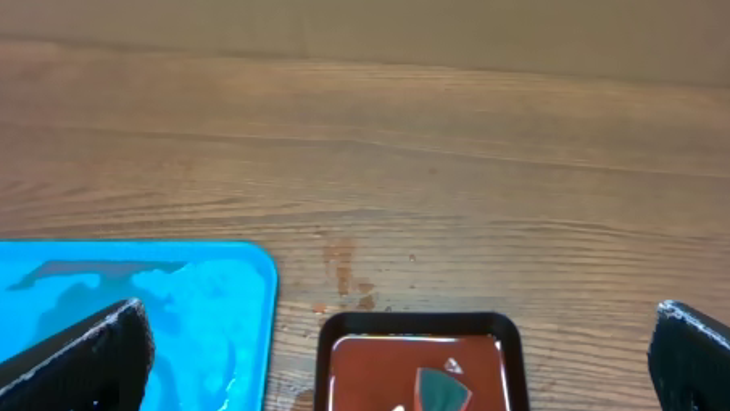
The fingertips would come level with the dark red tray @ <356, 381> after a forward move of 10.8in.
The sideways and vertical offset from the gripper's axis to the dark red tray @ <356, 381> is 1.6in left and 13.3in down.
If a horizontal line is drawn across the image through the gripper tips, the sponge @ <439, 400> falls below it.
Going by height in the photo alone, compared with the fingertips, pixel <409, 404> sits lower.
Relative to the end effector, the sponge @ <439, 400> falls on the right.
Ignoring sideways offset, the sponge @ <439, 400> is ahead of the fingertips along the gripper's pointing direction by 10.3in.
